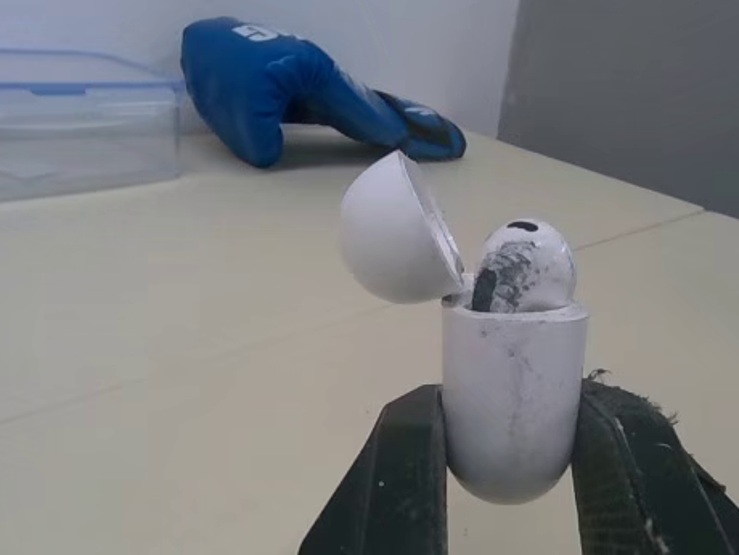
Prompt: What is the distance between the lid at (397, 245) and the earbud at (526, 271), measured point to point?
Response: Roughly 1.7 cm in a straight line.

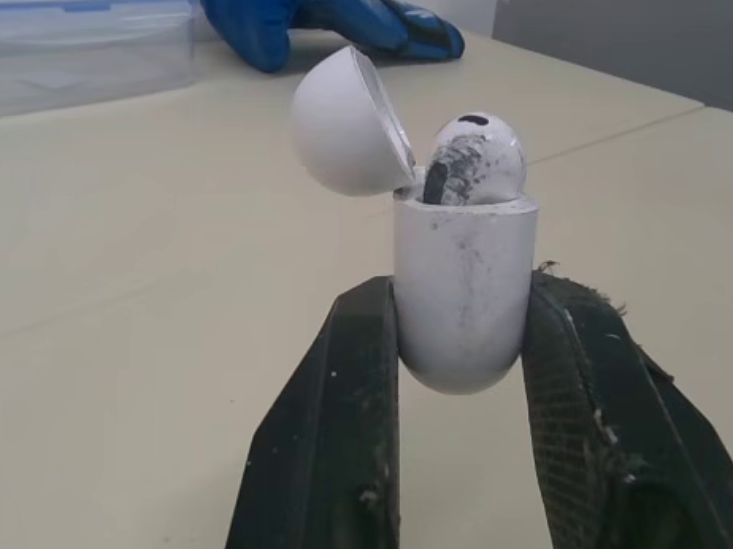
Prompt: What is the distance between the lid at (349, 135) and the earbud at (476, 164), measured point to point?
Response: Roughly 1.7 cm in a straight line.

